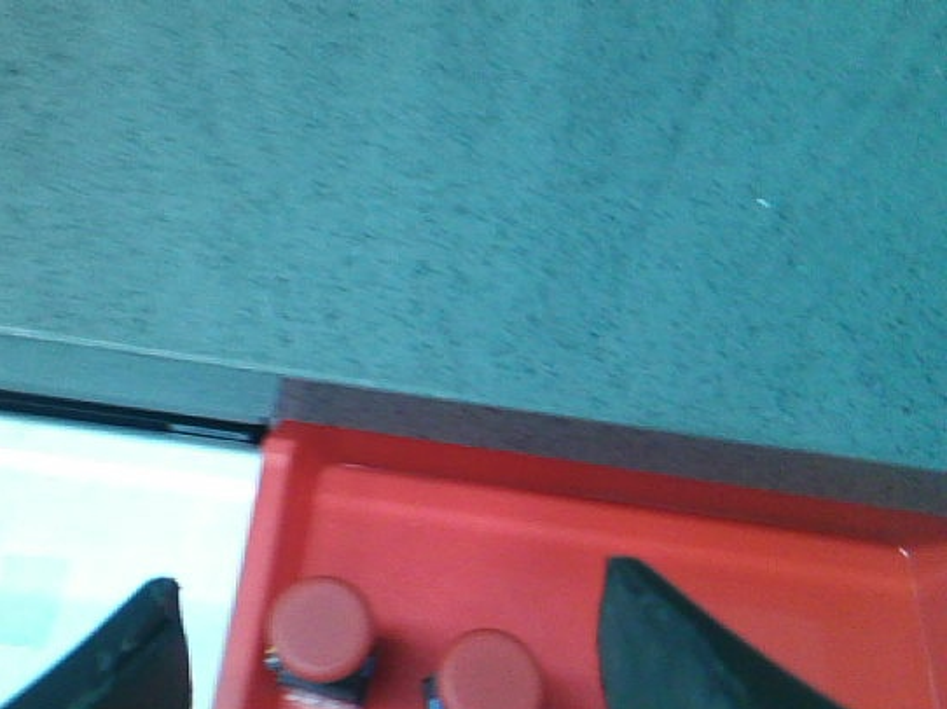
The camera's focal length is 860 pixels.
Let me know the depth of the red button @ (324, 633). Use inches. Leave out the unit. 12.1
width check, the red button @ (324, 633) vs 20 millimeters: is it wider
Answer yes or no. Yes
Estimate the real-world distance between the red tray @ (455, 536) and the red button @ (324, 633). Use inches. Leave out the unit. 4.6
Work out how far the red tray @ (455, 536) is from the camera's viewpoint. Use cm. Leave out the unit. 40.8
